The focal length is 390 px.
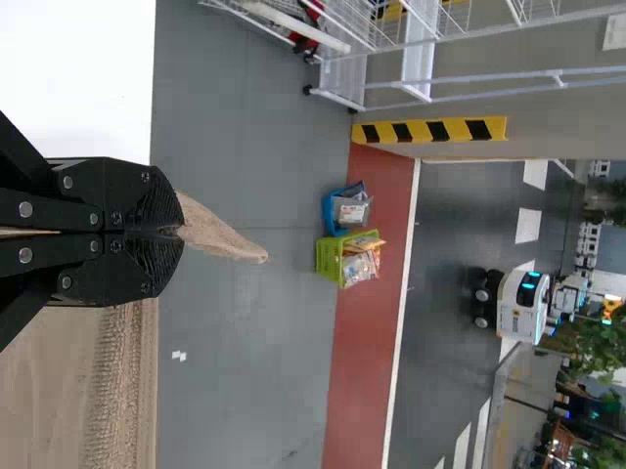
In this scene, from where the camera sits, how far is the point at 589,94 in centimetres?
145.2

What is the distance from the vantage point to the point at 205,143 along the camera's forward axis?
56.97 inches

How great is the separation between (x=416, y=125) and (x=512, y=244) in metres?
4.443

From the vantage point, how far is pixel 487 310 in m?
4.411

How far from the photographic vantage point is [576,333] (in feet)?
24.689

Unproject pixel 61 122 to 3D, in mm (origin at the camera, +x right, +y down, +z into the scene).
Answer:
(-251, -108, 379)

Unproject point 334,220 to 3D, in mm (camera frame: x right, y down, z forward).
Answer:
(114, -55, 2025)

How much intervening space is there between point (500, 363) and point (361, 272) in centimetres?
514.9

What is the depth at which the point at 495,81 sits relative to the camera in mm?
1669

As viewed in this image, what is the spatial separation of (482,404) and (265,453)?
14.674 ft

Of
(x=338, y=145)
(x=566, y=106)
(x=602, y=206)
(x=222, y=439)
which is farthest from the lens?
(x=602, y=206)

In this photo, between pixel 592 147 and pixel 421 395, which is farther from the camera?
pixel 421 395

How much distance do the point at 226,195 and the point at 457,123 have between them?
1100 mm

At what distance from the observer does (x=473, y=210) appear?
403.6 centimetres

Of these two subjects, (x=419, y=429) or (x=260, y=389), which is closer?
(x=260, y=389)

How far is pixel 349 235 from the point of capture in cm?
205.0

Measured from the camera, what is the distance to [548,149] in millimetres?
1917

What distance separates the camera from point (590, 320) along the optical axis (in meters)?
7.774

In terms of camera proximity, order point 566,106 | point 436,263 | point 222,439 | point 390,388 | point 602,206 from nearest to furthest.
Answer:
point 566,106
point 222,439
point 390,388
point 436,263
point 602,206

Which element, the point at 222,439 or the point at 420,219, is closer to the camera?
the point at 222,439

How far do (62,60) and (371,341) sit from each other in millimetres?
2522

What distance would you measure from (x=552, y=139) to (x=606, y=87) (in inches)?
10.88

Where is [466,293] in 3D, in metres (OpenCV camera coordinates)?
(1.666, 0.683, 4.151)
